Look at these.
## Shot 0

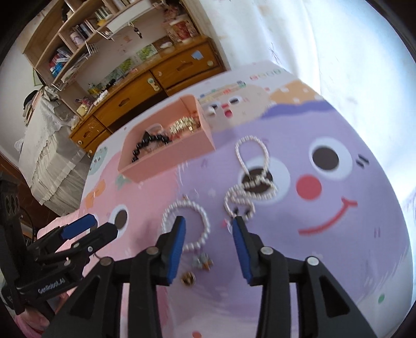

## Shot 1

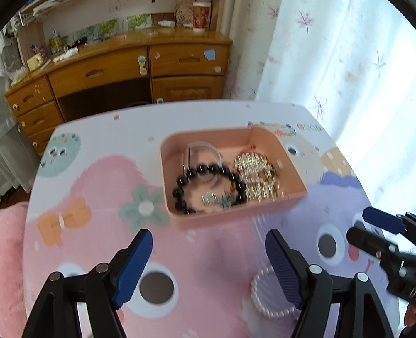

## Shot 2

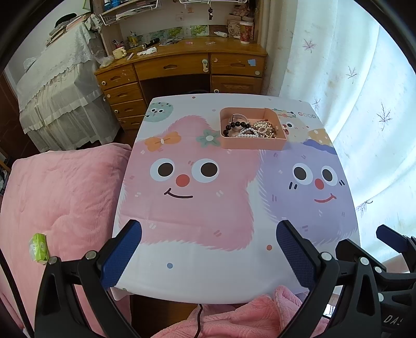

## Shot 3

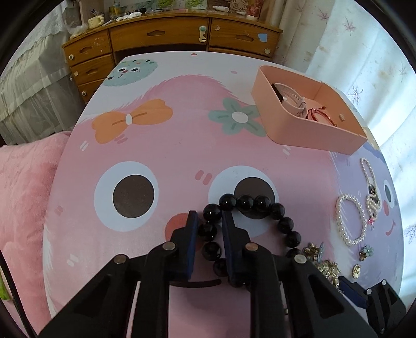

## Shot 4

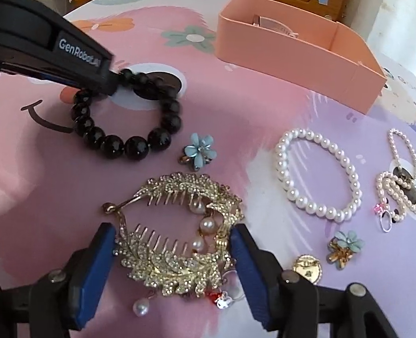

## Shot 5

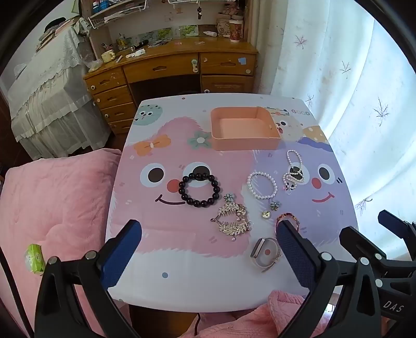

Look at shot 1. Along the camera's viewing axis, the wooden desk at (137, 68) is 25.3 inches out.
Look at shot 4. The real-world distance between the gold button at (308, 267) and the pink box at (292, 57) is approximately 7.1 inches.
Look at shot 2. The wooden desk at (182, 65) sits 31.8 inches from the camera.
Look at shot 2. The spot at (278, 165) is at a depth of 15.7 inches.
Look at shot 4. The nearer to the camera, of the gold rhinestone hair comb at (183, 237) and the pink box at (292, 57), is the gold rhinestone hair comb.
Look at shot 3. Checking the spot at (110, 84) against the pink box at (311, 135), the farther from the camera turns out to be the spot at (110, 84).
